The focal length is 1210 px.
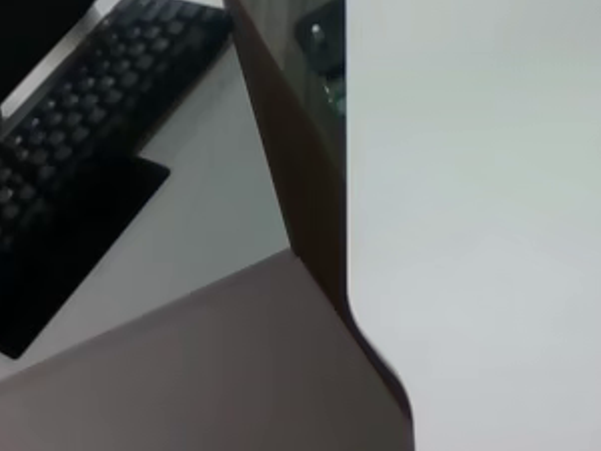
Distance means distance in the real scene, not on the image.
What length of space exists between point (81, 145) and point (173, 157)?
0.064 meters

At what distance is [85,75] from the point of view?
0.913 metres

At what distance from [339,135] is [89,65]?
0.656m

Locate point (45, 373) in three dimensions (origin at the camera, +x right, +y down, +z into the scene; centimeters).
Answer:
(-16.5, 9.5, 81.4)

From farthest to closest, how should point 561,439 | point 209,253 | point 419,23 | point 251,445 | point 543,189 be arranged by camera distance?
1. point 251,445
2. point 209,253
3. point 419,23
4. point 543,189
5. point 561,439

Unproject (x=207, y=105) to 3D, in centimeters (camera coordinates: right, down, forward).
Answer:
(-6.8, -8.8, 88.7)

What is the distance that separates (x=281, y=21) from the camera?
69.23 inches

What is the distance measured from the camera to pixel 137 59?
90.2 cm

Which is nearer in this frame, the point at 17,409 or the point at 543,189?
the point at 543,189

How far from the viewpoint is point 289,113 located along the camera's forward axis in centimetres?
101.5

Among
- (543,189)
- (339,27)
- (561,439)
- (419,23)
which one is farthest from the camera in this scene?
(339,27)

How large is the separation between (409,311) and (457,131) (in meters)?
0.084

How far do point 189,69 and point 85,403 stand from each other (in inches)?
9.77

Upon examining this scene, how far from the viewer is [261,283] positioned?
79.9cm

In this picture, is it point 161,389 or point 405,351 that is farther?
point 161,389

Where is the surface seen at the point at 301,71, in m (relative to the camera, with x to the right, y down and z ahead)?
(0.001, -0.213, 1.668)

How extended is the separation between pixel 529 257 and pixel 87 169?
0.484 metres

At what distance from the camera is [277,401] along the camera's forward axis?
35.56 inches

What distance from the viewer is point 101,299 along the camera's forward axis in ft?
2.668

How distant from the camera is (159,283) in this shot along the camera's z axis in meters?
0.803

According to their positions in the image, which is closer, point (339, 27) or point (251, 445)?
point (251, 445)

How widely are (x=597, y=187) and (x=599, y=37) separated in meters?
0.076

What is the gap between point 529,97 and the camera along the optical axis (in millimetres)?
481
